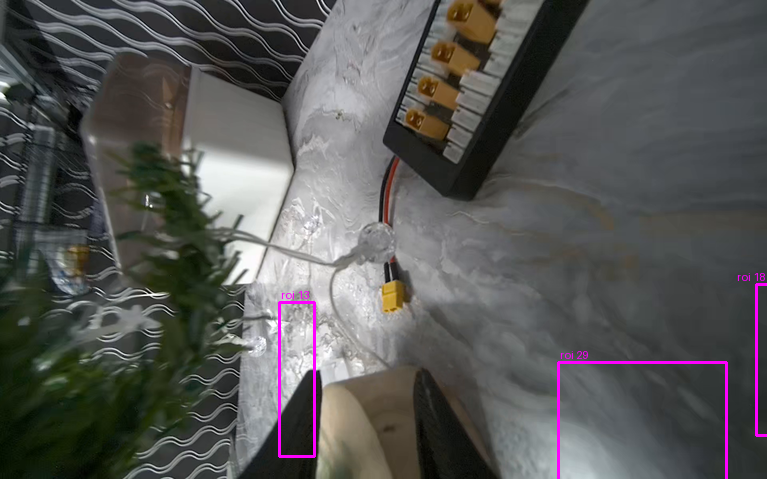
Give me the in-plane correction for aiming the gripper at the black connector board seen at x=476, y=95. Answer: 44 mm right; 86 mm up
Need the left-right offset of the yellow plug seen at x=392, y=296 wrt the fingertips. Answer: 11 mm right
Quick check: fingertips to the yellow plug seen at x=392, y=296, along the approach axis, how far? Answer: approximately 70 mm
